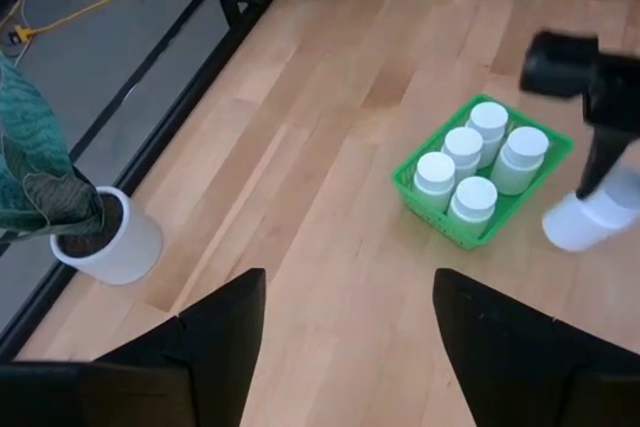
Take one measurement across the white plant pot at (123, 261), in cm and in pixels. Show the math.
Actual size ≈ 8.6 cm
Edge pixels: (83, 271), (138, 210)
Size in the image = √((138 - 83)² + (271 - 210)²) = 82 px
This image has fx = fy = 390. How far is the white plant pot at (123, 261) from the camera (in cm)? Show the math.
Depth = focal length × actual size / size in the image = 390 × 8.6 / 82 = 40.9 cm
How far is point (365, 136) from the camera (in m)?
0.498
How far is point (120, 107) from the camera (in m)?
1.962
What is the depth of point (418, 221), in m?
0.432
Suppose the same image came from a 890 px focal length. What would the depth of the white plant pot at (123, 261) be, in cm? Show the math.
Depth = focal length × actual size / size in the image = 890 × 8.6 / 82 = 93.3 cm
